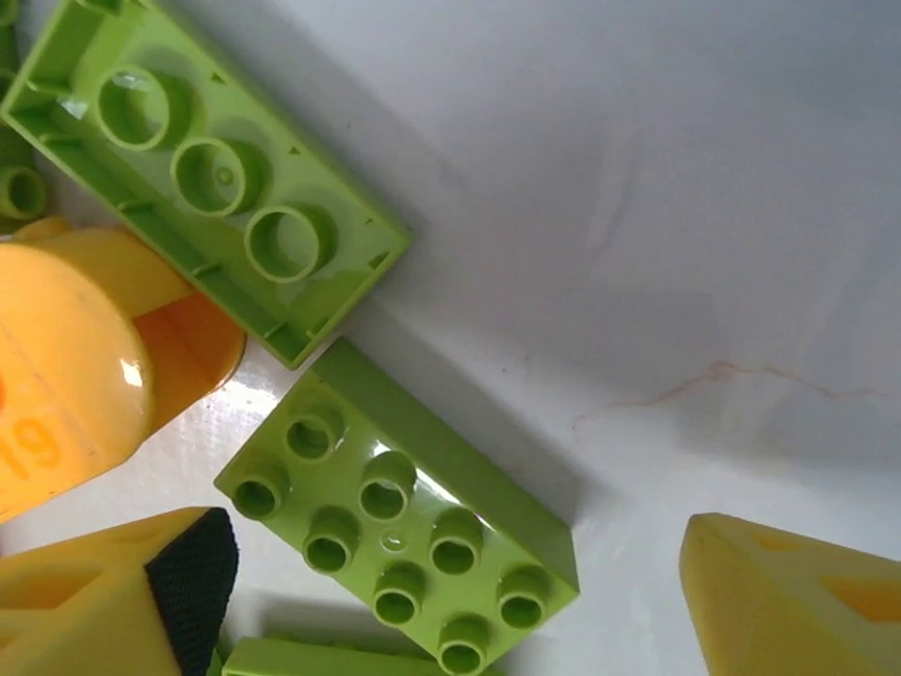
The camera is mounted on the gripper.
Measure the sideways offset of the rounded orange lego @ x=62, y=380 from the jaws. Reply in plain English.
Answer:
0.059 m to the left, approximately.
